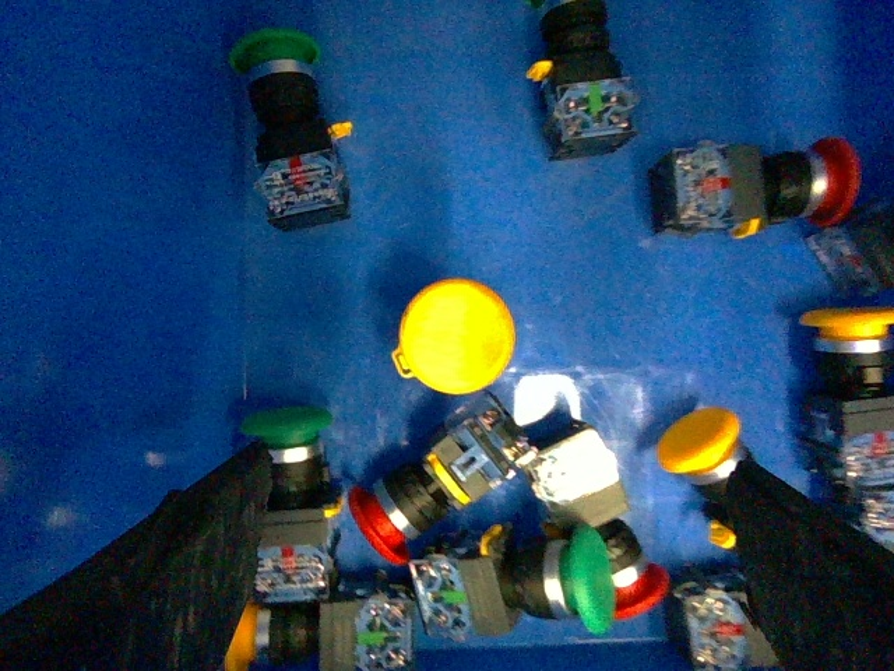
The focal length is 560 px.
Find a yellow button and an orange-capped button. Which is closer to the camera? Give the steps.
Yellow button: pixel (457, 337), depth ≈ 18.1 cm
Orange-capped button: pixel (699, 442), depth ≈ 22.9 cm
Comparison: 18.1 < 22.9
Closer: yellow button
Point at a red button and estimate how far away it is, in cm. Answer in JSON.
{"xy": [419, 498], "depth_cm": 22.1}
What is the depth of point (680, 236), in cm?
25.2
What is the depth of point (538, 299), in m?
0.253
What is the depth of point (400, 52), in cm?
25.5
